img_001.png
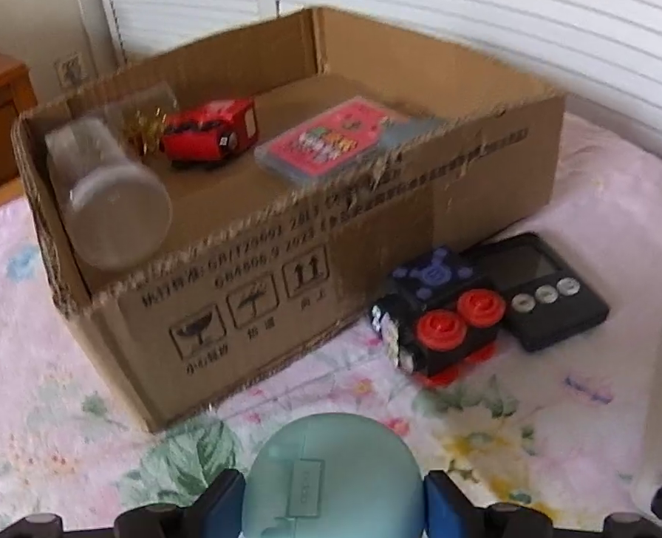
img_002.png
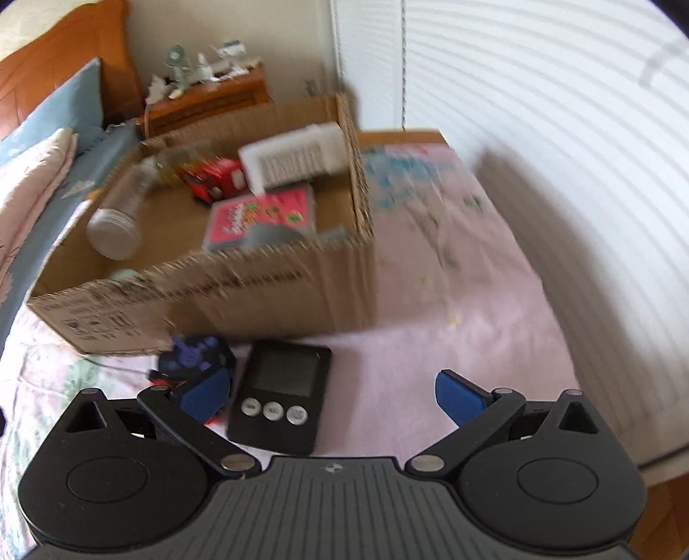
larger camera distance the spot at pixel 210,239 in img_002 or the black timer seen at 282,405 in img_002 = the spot at pixel 210,239 in img_002
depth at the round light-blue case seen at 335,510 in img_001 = 0.127 m
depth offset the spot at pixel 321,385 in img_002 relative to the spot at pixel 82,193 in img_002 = -0.448 m
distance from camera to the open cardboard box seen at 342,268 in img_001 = 0.230 m
